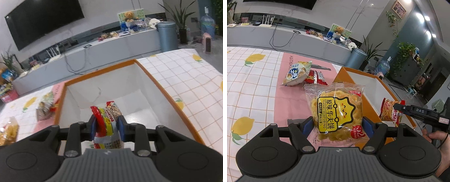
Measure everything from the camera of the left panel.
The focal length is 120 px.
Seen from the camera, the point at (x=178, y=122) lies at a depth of 6.7 in.
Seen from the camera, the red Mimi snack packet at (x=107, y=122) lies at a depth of 4.7 in.
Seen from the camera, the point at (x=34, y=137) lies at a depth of 2.7 in.
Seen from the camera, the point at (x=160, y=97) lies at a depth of 8.8 in.
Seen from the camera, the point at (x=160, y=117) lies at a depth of 10.3 in.
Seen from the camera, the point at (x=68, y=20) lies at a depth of 53.1 in.
